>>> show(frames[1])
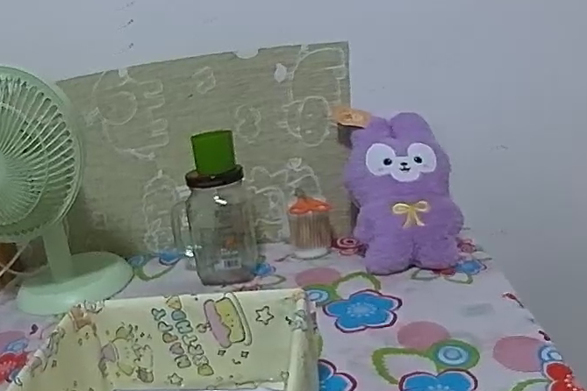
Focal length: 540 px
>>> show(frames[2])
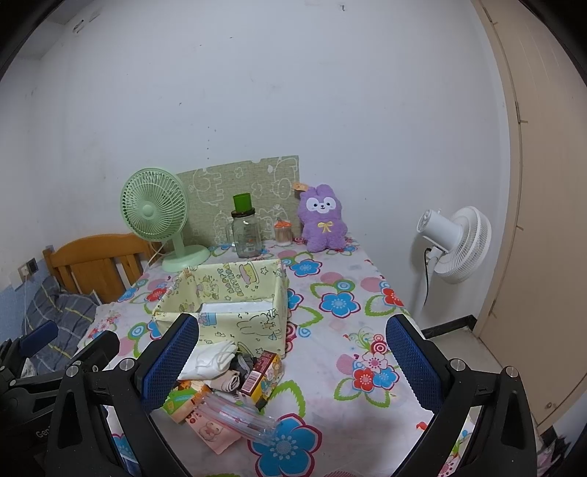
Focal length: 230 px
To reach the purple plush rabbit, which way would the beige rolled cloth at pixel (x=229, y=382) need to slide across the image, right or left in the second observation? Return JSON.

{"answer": "right"}

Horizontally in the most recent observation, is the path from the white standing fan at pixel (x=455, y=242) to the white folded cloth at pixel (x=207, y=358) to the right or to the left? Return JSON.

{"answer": "left"}

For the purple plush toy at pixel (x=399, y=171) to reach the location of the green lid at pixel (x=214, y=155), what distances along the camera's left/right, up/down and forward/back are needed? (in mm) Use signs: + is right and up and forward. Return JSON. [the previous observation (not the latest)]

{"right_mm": -222, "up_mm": 12, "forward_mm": -36}

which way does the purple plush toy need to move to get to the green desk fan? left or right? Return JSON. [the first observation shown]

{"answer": "left"}

